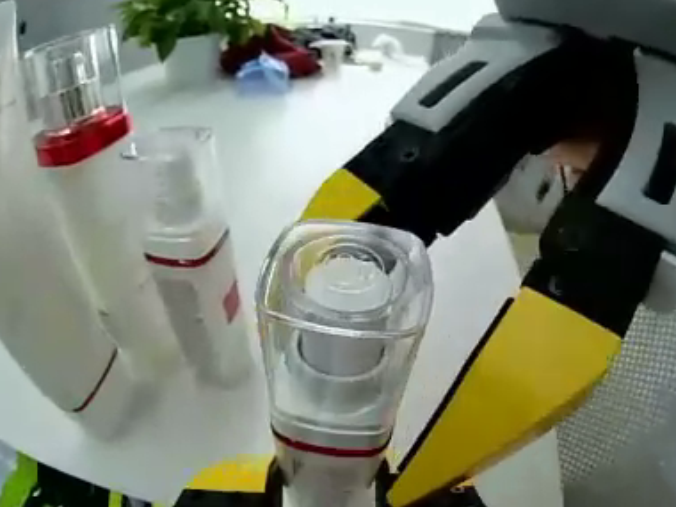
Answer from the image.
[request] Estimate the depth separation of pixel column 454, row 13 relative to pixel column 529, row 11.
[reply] Roughly 65.4 inches
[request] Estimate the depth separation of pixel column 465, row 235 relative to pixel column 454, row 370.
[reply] Roughly 4.3 inches
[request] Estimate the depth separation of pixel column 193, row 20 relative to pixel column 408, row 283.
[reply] Roughly 23.5 inches
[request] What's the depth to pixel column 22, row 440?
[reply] Roughly 5.0 inches
